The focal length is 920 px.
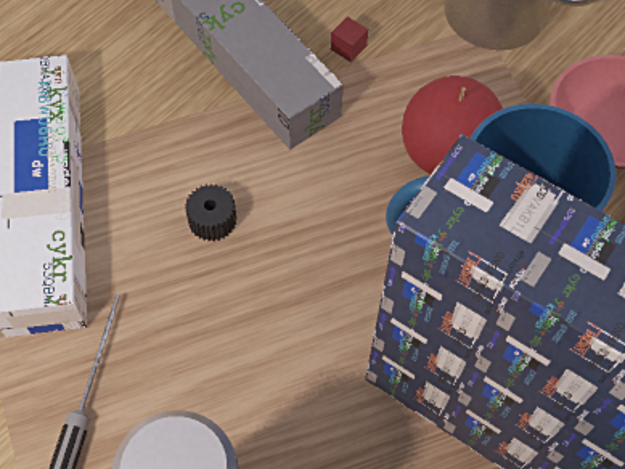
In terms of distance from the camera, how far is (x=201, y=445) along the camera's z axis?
0.39 metres

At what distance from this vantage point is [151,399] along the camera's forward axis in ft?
1.75

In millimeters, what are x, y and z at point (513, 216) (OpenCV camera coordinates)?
(80, -7, 371)

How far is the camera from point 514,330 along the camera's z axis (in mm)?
379

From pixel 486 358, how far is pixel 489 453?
115 mm

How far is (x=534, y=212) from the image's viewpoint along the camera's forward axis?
37.2cm

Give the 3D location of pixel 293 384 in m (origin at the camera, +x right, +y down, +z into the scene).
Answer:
(-0.011, 0.089, 0.540)

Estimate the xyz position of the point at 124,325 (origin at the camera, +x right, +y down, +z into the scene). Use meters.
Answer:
(-0.114, 0.055, 0.556)

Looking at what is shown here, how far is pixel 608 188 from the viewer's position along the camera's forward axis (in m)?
0.48

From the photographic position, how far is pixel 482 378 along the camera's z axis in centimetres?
43.6

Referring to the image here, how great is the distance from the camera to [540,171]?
547 millimetres

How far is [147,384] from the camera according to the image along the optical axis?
53.9 centimetres

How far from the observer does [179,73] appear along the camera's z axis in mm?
645
